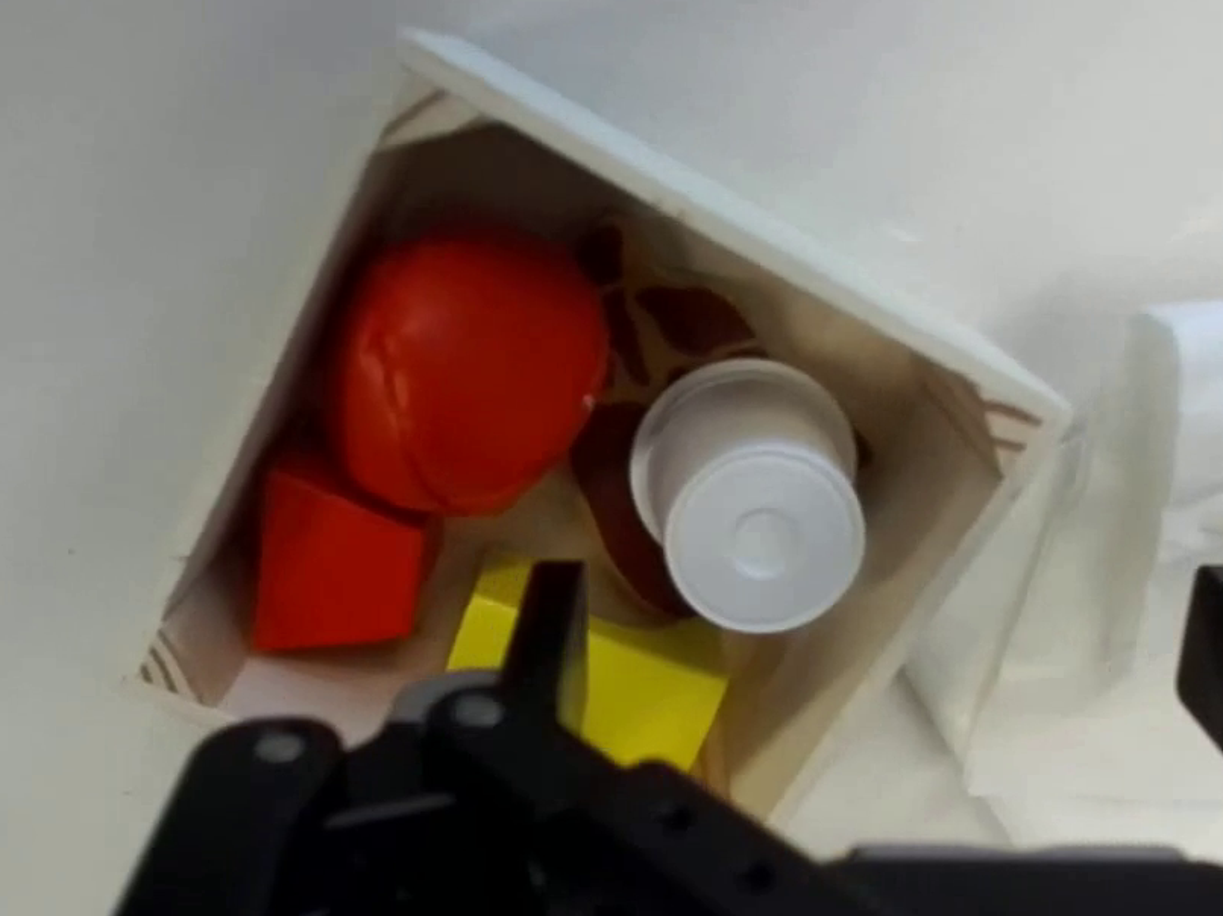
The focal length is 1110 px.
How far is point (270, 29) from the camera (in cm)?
23.2
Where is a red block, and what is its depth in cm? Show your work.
Location: (340, 569)
Opposite edges: (256, 551), (429, 565)
Apparent size = √((429 - 256)² + (565 - 551)²) = 174 px
Real size ≈ 3.4 cm
Distance from the camera = focal length · real size / apparent size = 1110 · 3.4 / 174 = 21.7 cm
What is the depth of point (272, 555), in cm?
22.6
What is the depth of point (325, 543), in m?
0.23
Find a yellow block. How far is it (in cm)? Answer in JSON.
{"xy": [641, 684], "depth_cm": 24.0}
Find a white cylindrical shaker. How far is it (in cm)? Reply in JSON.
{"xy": [765, 537], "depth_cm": 20.3}
